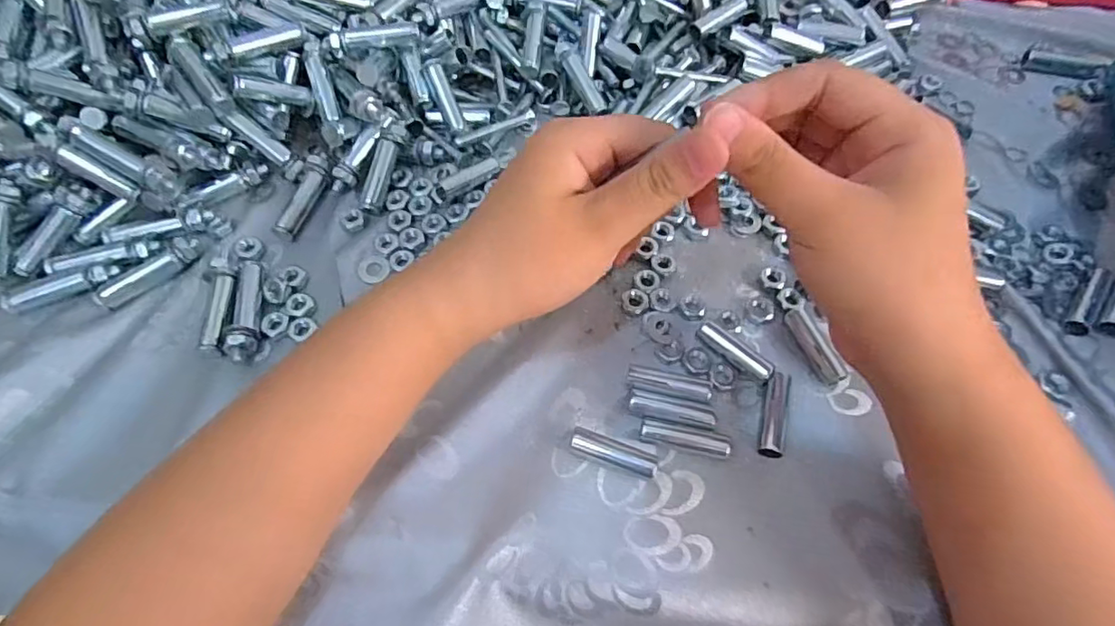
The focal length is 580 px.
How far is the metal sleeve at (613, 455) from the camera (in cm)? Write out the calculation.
Endpoints: (570, 436), (657, 468)
Actual size ≈ 4.1 cm
Size in the image = √((657 - 570)² + (468 - 436)²) = 93 px
Depth = focal length · actual size / size in the image = 580 · 4.1 / 93 = 25.6 cm
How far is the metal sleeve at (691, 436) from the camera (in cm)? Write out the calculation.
Endpoints: (640, 427), (731, 448)
Actual size ≈ 4.2 cm
Size in the image = √((731 - 640)² + (448 - 427)²) = 93 px
Depth = focal length · actual size / size in the image = 580 · 4.2 / 93 = 26.2 cm
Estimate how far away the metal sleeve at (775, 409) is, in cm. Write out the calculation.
Endpoints: (778, 370), (769, 458)
Actual size ≈ 4.0 cm
Size in the image = √((778 - 769)² + (458 - 370)²) = 88 px
Depth = focal length · actual size / size in the image = 580 · 4.0 / 88 = 26.4 cm
